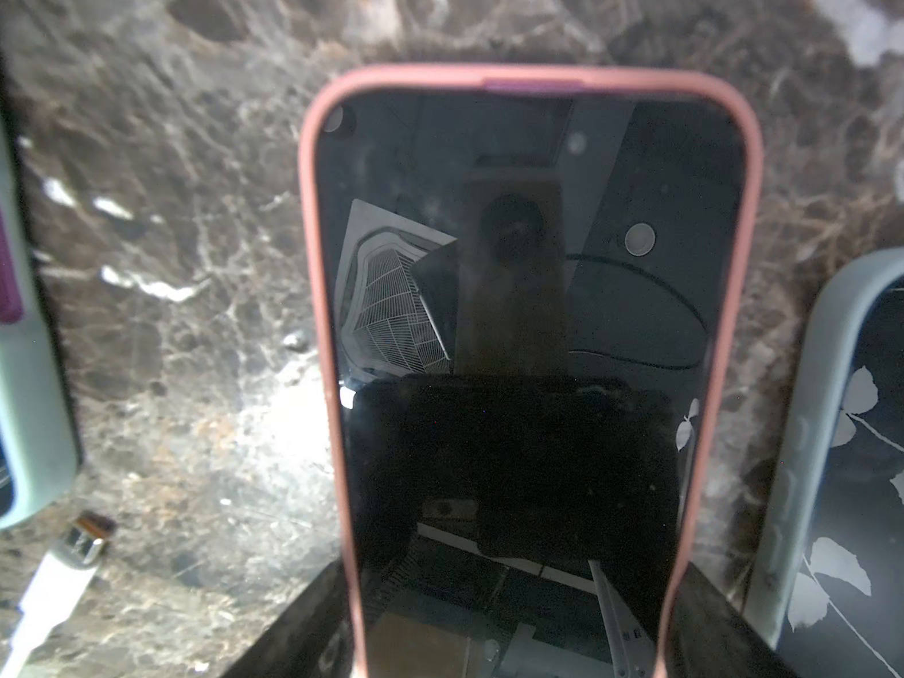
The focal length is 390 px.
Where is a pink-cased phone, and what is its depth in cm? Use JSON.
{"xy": [518, 80], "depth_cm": 6.4}
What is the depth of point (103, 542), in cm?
9.1
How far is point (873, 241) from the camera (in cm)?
7.6
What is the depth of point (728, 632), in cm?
6.7
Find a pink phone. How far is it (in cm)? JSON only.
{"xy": [511, 323], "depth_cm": 7.0}
